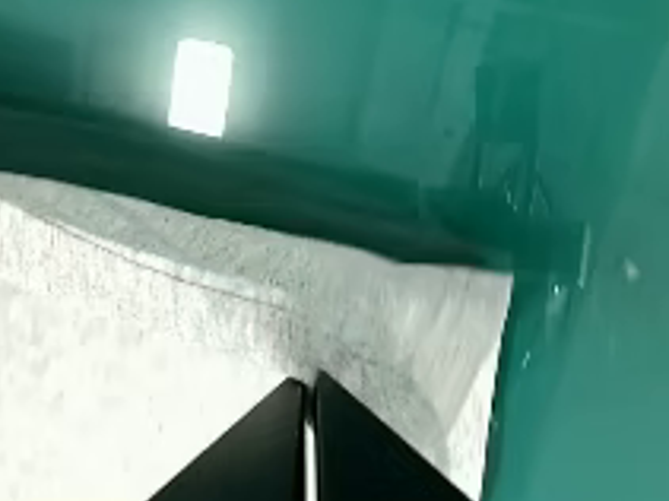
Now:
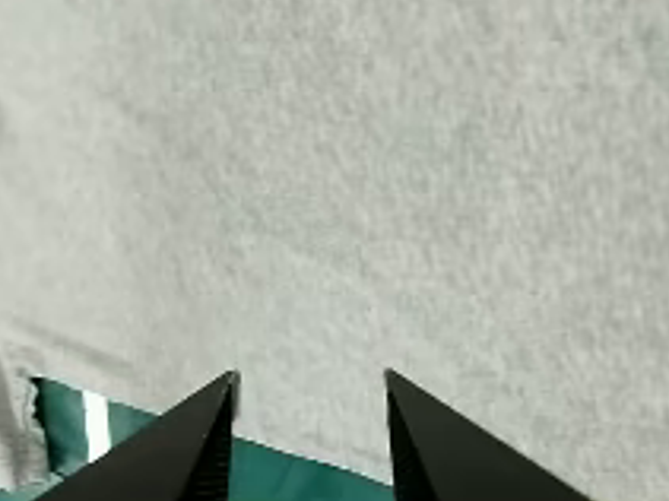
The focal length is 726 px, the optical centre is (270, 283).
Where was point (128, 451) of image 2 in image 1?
on the gripper
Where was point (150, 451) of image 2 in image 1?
on the gripper
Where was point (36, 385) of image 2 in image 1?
out of view
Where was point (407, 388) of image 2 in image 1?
on the gripper
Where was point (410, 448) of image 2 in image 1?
on the gripper
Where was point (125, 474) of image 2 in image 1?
on the gripper
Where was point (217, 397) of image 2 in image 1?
on the gripper
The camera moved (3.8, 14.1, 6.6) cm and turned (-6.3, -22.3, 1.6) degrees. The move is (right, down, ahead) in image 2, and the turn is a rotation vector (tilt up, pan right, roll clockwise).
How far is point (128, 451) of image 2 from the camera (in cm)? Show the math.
In image 1: it moves with the camera, so can't triangulate
Estimated depth: about 12.0 cm
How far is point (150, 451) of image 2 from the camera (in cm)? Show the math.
In image 1: it moves with the camera, so can't triangulate
Estimated depth: about 12.1 cm
